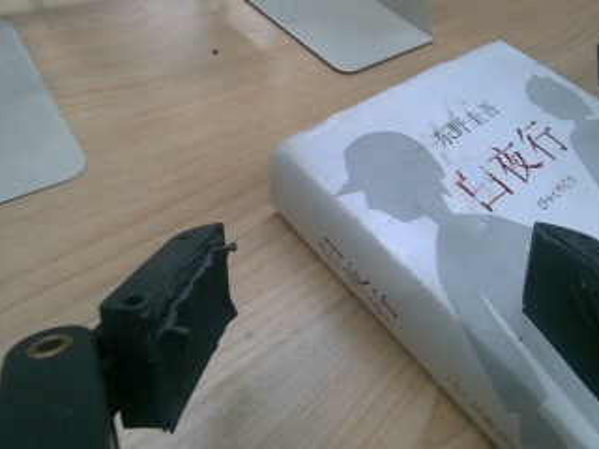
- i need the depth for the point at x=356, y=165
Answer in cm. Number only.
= 14.4
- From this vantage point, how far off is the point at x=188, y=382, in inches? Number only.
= 3.0
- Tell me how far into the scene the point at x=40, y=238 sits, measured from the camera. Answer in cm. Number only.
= 16.4
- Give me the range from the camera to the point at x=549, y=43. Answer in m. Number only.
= 0.292
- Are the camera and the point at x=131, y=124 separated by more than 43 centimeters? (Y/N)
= N
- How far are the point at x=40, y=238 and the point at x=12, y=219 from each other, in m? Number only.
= 0.015
